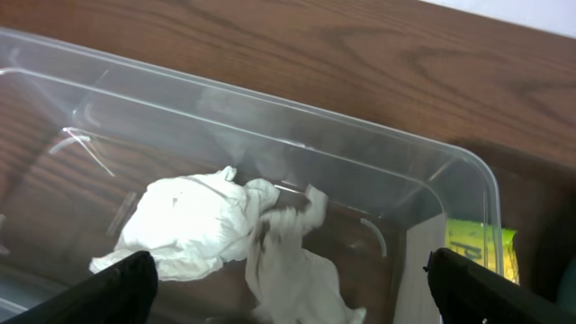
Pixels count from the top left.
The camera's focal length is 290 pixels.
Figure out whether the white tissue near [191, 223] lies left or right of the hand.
left
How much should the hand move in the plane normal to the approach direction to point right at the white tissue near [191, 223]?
left by 2.5 in / down by 1.8 in
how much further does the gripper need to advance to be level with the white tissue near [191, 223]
3.2 in
